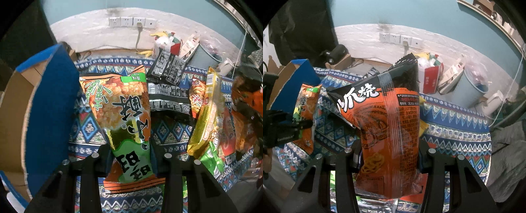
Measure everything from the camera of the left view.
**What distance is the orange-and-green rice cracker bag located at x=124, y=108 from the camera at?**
3.7 in

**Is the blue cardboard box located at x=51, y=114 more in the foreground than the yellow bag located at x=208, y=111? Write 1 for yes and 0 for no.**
1

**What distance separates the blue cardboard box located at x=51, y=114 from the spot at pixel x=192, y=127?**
11.2 in

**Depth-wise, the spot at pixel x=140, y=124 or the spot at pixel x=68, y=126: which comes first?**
the spot at pixel x=140, y=124

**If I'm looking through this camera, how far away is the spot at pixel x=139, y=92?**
4.0 in

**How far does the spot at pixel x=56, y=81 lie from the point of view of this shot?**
5.0 in

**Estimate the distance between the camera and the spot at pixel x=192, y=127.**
8.1 in

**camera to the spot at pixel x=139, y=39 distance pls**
26.0 in

